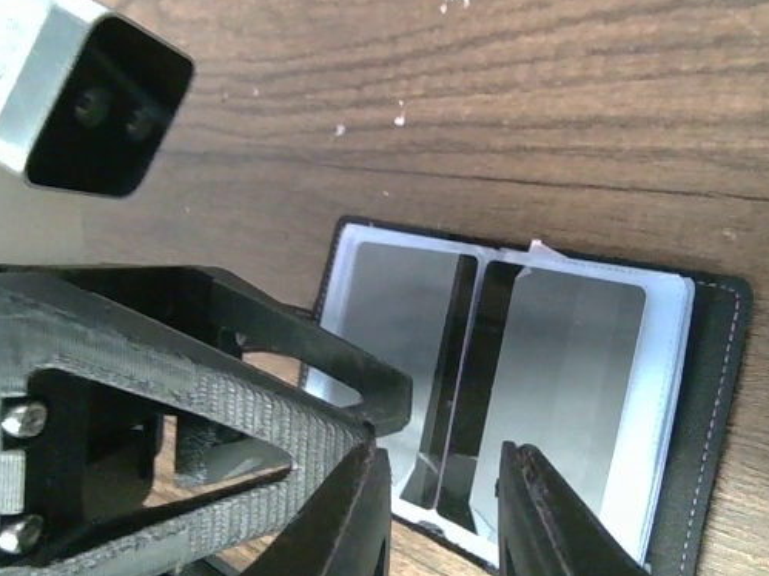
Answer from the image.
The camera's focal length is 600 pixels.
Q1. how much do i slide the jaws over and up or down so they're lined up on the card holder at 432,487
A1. 3 mm left; 79 mm down

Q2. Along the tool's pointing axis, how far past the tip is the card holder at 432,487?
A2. 77 mm

